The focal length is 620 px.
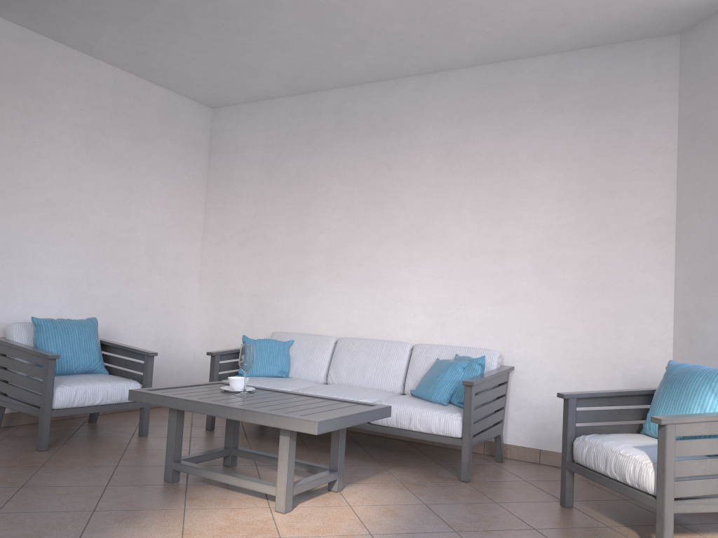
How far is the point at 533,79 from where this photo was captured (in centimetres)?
453

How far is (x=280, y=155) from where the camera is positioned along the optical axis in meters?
5.68

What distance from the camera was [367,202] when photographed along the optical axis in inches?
203

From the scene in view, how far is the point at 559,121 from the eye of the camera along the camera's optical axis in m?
4.40

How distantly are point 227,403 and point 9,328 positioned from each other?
209 cm

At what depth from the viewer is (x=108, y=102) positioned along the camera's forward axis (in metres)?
5.15

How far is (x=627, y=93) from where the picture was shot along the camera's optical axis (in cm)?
419

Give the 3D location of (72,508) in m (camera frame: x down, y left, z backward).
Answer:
(1.10, 1.31, -2.84)

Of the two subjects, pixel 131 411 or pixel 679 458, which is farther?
pixel 131 411

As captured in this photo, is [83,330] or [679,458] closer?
[679,458]

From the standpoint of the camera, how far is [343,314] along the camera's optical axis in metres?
5.18

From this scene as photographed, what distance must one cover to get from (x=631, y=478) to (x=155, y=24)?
407 centimetres

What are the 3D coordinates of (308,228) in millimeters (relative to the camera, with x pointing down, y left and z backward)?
(-353, 439, -5444)

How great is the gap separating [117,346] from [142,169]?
166 cm

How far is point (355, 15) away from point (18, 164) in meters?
2.65

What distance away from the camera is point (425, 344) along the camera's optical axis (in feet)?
15.0

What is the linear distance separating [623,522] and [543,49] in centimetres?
311

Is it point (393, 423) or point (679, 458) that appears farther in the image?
point (393, 423)

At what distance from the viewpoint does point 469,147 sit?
474 cm

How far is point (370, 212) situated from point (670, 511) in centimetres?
317

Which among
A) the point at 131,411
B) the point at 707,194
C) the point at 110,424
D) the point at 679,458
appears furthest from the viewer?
the point at 131,411

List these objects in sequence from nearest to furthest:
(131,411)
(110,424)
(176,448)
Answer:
(176,448), (110,424), (131,411)

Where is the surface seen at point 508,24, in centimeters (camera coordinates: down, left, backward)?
(-160, -98, -407)
